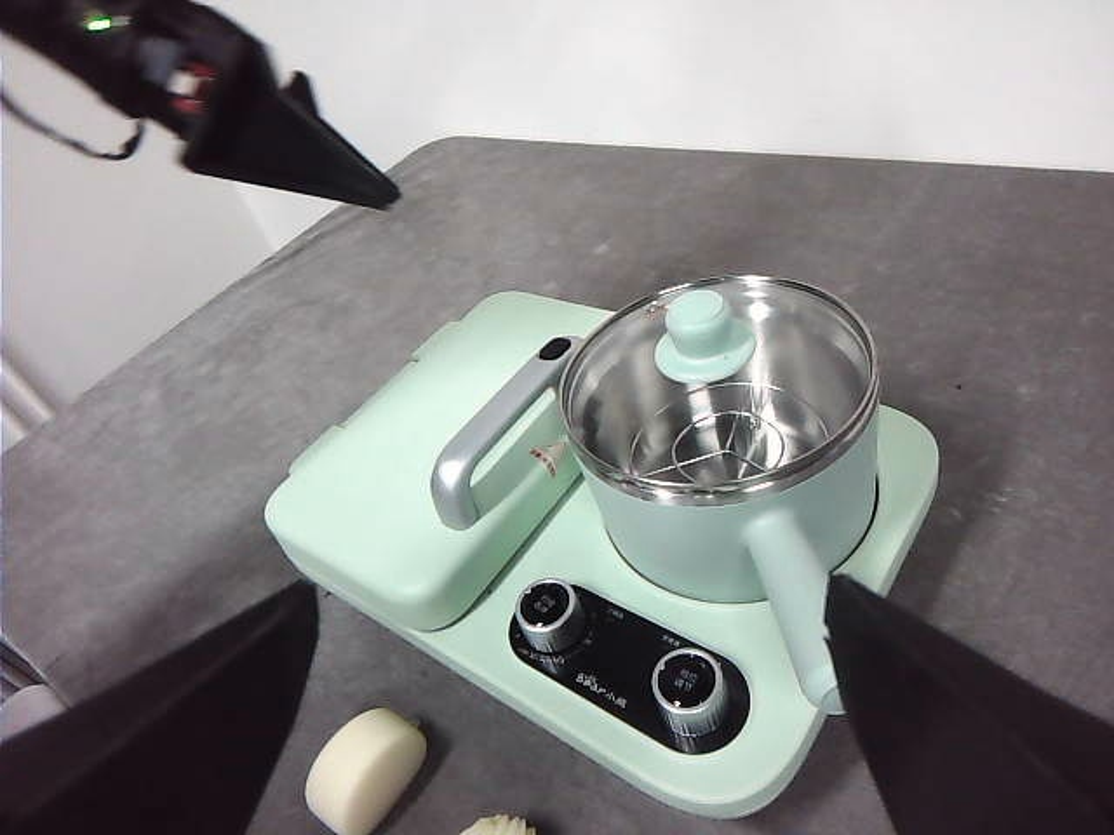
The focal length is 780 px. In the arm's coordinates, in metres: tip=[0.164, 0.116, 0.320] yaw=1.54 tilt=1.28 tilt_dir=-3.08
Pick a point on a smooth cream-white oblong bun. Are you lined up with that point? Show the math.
Smooth cream-white oblong bun: at (369, 761)
Going straight down, the gripper lands: below the picture
Error right in the picture ~ -0.184 m
Error up in the picture ~ 0.127 m
Picture right, in the arm's axes = (cos(yaw), sin(yaw)) = (cos(1.54), sin(1.54)) = (0.031, 1.000)
Picture up, in the arm's axes = (-sin(yaw), cos(yaw)) = (-1.000, 0.031)
Move = error right * picture right + error up * picture up = -0.184 * (0.031, 1.000) + 0.127 * (-1.000, 0.031) = (-0.133, -0.180) m
New position = tip + move = (0.164, 0.116) + (-0.133, -0.180) = (0.031, -0.064) m
Length of the move = sqrt((-0.133)**2 + (-0.180)**2) = 0.224 m
Lined up (within 0.02 m)? 0.224 >= 0.02, so no
